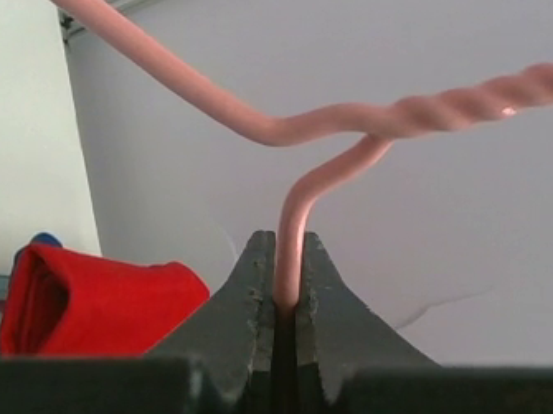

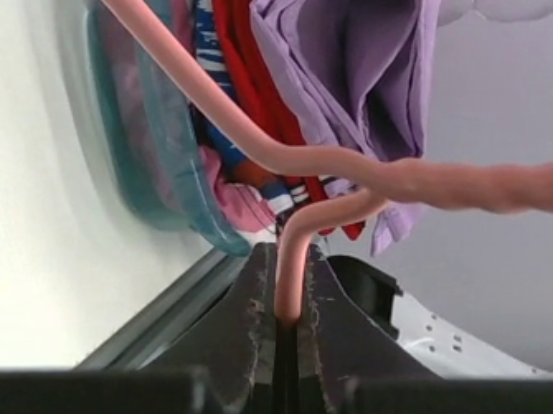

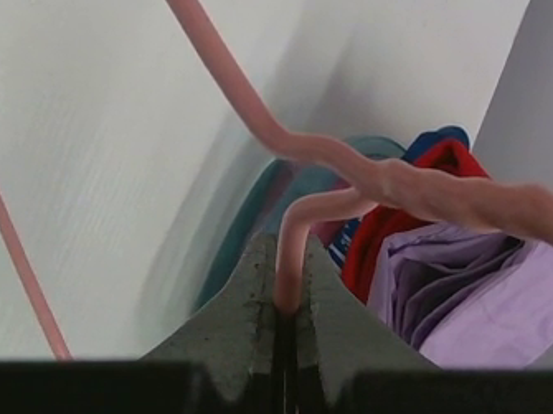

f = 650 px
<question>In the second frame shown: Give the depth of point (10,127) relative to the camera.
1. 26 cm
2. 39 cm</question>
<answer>2</answer>
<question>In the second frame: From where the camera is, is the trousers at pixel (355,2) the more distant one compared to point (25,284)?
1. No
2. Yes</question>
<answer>2</answer>
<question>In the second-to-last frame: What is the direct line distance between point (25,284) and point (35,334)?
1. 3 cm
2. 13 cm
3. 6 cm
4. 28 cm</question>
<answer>1</answer>
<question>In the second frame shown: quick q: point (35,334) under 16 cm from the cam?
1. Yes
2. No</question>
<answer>2</answer>
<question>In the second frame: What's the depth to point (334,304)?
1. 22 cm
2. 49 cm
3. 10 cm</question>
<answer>3</answer>
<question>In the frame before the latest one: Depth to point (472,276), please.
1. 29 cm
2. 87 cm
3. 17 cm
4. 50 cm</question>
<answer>2</answer>
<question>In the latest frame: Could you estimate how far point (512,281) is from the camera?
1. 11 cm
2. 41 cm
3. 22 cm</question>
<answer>2</answer>
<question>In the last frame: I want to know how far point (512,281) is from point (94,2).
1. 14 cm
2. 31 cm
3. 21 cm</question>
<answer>2</answer>
